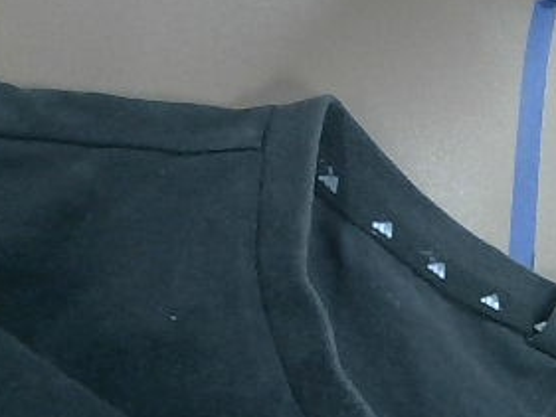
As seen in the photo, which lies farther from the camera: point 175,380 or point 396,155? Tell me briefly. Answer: Farther: point 396,155
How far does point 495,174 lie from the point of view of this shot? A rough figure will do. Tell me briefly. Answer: 295 mm.
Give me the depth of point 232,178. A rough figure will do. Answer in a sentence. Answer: It's roughly 247 mm from the lens.
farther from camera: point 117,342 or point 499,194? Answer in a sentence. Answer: Point 499,194, it's more distant.
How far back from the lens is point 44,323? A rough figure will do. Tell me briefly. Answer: Approximately 220 mm.
